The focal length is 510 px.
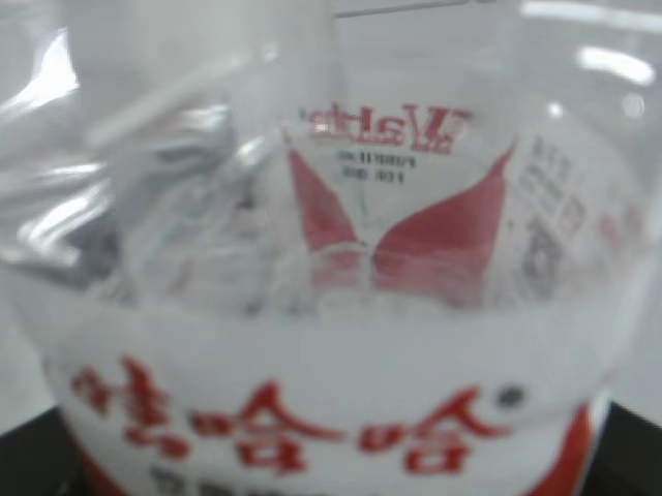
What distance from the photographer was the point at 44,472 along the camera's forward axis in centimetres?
6.0

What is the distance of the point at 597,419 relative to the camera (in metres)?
0.073

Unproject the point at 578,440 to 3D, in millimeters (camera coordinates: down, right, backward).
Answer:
(28, 32, -67)

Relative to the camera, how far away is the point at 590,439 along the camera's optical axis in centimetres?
6.7

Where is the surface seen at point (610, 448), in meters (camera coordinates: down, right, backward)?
(0.028, 0.035, -0.065)

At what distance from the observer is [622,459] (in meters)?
0.062

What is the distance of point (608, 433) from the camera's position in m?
0.068

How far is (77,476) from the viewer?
5.9 cm

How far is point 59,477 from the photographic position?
5.8 cm

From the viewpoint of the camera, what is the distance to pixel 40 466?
6.1 cm

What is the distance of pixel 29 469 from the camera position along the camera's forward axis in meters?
0.060
